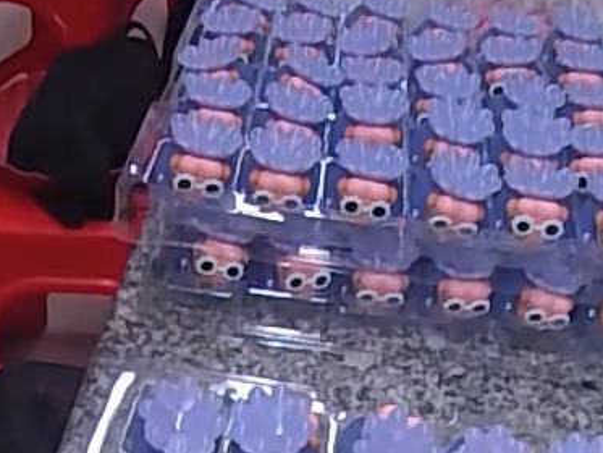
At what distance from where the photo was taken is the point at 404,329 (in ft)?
1.788

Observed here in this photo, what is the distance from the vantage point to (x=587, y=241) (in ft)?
1.696

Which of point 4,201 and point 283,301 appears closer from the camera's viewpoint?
point 283,301

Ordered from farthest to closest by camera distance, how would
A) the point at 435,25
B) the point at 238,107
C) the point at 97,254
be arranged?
the point at 97,254 → the point at 435,25 → the point at 238,107

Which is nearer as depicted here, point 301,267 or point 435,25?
point 301,267

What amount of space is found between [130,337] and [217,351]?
0.162 feet

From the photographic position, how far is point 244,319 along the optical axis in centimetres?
54.6

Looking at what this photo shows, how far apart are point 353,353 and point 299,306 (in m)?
0.041

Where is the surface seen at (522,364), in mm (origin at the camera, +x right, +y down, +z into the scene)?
(128, 80, 537)

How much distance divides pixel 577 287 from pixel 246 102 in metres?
0.222

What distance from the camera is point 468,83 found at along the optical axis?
610 mm

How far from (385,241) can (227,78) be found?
153 millimetres

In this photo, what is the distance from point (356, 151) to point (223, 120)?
0.082m

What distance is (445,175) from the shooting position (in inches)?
20.02

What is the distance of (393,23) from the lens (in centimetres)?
68.1

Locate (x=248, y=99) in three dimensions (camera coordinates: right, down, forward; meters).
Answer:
(-0.032, -0.077, 0.568)

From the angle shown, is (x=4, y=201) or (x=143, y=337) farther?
(x=4, y=201)

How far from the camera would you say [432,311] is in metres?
0.538

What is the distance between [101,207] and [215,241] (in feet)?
1.798

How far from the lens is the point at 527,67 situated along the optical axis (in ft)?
2.125

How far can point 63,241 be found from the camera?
1048 mm

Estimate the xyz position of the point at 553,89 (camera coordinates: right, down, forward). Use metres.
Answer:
(0.167, -0.091, 0.618)

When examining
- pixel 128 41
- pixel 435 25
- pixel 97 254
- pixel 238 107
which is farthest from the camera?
pixel 128 41
